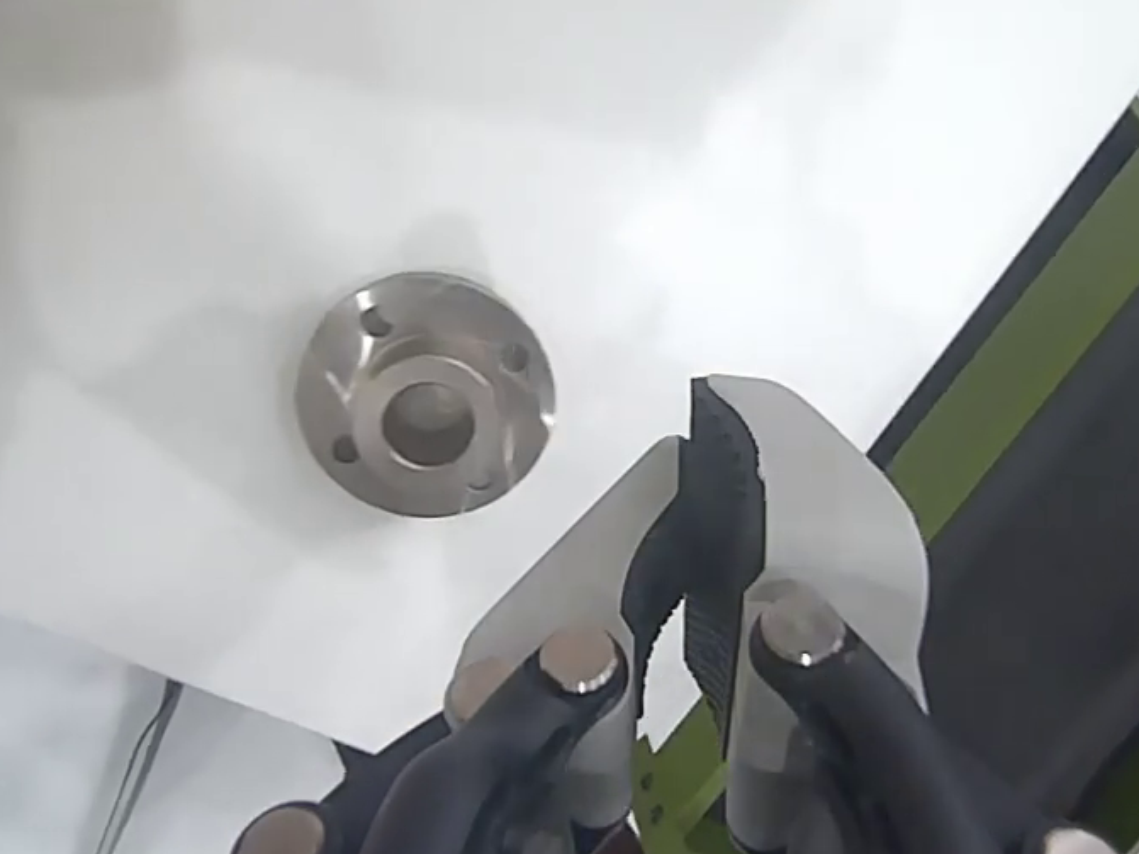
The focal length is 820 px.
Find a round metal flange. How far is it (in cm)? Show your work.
Location: (425, 396)
Endpoints: (334, 306), (513, 485)
Apparent size = √((513 - 334)² + (485 - 306)²) = 253 px
Physical size ≈ 5.4 cm
Distance = focal length · physical size / apparent size = 820 · 5.4 / 253 = 17.5 cm
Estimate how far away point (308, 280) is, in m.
0.178
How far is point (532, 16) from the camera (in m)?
0.169
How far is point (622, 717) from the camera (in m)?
0.087
